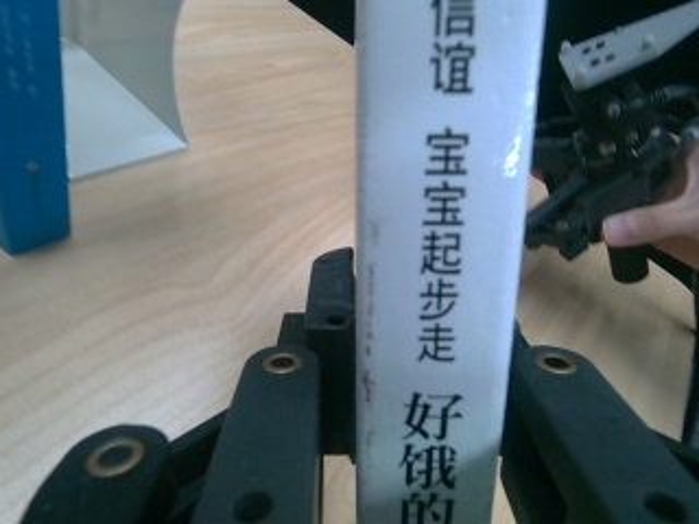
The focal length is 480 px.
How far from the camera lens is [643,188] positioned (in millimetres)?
267

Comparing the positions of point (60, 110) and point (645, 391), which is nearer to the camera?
point (60, 110)

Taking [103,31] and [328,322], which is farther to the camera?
[103,31]

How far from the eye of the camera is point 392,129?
0.179 ft

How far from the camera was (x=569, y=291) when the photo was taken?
14.25 inches

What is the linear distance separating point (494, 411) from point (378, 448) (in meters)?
0.017

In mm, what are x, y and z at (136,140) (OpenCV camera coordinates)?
(-131, -75, 289)

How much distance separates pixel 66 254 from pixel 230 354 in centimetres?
9.2

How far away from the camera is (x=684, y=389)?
33.2cm

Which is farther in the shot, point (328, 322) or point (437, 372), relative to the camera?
point (328, 322)

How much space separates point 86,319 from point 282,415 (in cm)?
17.8

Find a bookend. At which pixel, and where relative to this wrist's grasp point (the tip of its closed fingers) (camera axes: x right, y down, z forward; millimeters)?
(123,88), offset (-161, -125, 204)

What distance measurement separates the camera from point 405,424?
0.064 m

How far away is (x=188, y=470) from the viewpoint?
65 mm

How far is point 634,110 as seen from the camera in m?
0.256

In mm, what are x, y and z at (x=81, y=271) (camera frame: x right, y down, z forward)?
(-125, 5, 218)

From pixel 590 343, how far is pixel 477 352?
1.015ft

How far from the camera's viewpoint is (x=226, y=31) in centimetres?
43.8
